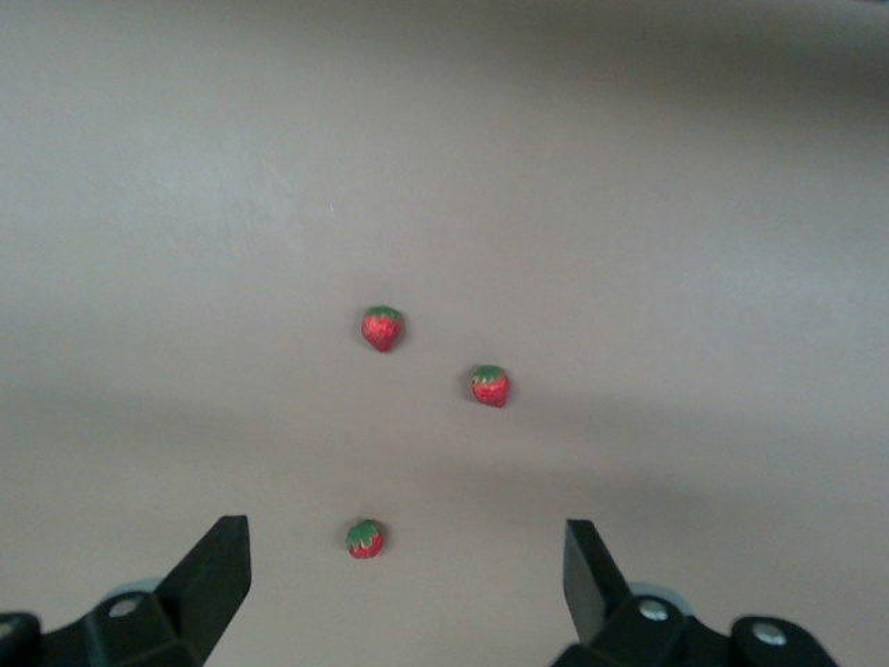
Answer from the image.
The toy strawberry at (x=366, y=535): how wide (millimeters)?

Around 31 millimeters across.

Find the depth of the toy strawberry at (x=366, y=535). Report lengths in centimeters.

Its depth is about 45.7 centimeters.

